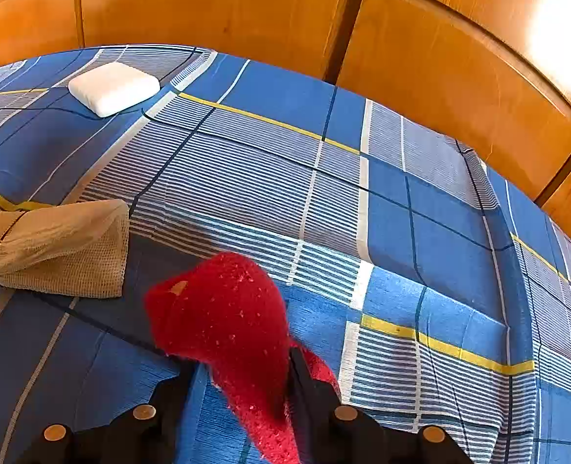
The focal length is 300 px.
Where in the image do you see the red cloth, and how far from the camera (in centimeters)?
[231, 325], 9.0 centimeters

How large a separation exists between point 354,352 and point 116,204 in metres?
0.127

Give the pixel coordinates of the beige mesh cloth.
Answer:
(45,244)

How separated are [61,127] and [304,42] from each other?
28.1 centimetres

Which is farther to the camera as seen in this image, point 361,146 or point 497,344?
point 361,146

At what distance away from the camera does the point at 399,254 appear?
184mm

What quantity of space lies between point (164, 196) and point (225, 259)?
0.250 ft

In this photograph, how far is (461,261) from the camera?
200 millimetres

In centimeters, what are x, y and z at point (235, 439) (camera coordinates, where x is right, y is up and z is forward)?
(-1.7, -7.9, 9.5)

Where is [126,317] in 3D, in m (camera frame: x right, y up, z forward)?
(-0.068, -0.036, 0.113)

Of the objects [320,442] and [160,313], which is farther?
[160,313]

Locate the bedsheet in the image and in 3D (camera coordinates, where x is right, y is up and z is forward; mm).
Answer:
[398,227], at (79, 5, 200)

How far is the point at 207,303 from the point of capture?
9.2 centimetres

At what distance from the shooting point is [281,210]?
0.179 meters

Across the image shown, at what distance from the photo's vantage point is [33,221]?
0.337 feet

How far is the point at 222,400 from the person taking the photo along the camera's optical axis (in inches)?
4.13

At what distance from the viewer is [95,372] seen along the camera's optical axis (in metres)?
0.094

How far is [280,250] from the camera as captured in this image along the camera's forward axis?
0.152 metres

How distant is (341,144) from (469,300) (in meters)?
0.158

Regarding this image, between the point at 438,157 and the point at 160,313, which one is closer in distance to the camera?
the point at 160,313
